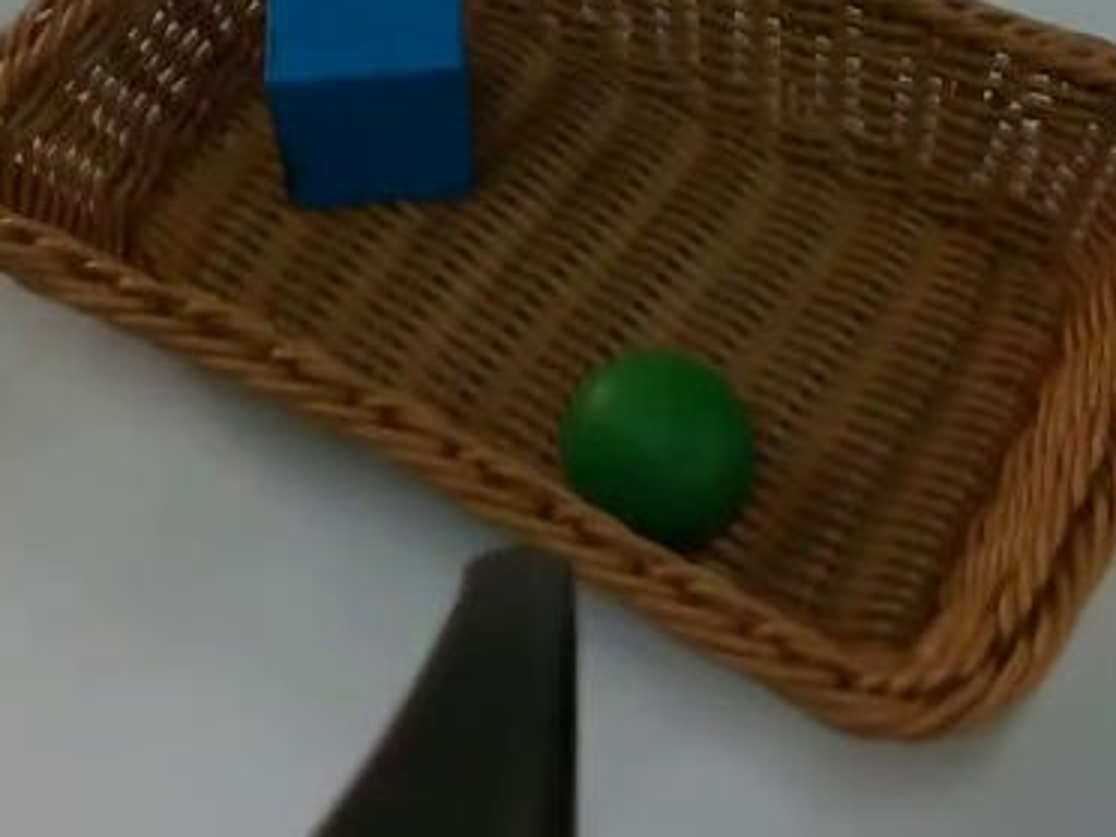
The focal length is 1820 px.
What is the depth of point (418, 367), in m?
0.464
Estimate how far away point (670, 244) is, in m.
0.488
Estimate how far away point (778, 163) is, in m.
0.505
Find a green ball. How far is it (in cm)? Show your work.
Pixel: (658, 439)
Edge pixels: (579, 386), (748, 499)
Apparent size = √((748 - 579)² + (499 - 386)²) = 203 px
Real size ≈ 4.6 cm
Depth = focal length × real size / apparent size = 1820 × 4.6 / 203 = 41.2 cm
